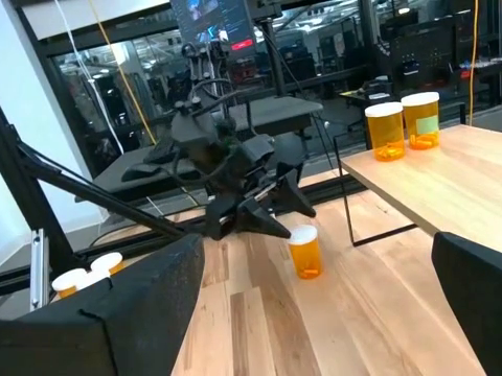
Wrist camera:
Would you say the round white cap seen at 417,99 is left or right of the gripper?
[A] right
[B] left
A
What is the projected distance from the fingertips to the round white cap seen at 417,99 along the approach direction?
[A] 0.341 metres
[B] 0.940 metres
[C] 0.478 metres
[D] 0.670 metres
A
